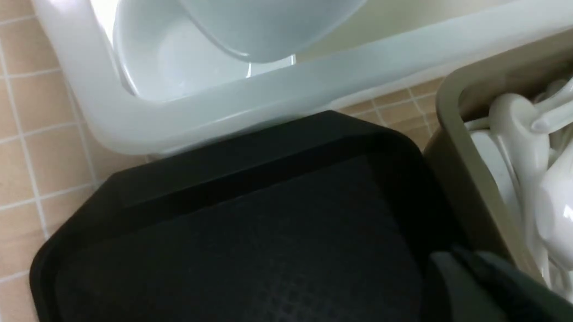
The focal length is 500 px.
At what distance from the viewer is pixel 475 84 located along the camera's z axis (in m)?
0.346

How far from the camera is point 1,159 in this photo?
1.127ft

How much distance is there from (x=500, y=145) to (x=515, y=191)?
1.36 inches

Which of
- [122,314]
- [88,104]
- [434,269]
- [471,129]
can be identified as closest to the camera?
[434,269]

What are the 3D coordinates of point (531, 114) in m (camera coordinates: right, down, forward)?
(0.176, -0.033, 0.363)

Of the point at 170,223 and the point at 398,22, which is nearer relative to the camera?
the point at 170,223

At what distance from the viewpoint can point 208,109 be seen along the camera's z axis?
0.235m

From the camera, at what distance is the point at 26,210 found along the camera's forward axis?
337mm

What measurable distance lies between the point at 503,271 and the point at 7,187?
0.335 metres

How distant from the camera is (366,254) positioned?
15.00 inches

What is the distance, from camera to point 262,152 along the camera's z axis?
357 millimetres

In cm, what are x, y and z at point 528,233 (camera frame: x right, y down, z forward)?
(15.7, 4.7, 32.7)

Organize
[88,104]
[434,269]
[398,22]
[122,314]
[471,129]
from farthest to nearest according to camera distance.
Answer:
1. [398,22]
2. [471,129]
3. [122,314]
4. [88,104]
5. [434,269]

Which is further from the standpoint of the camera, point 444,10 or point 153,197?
point 444,10

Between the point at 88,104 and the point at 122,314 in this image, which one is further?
the point at 122,314

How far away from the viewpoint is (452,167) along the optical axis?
35.8cm

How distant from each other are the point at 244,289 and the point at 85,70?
19.1 centimetres

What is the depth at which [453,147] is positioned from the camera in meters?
0.326

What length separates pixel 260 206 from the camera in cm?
37.4

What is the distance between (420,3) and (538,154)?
201 millimetres

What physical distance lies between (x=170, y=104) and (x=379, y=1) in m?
0.303

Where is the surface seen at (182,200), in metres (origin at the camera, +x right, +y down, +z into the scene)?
(-0.072, 0.028, 0.345)
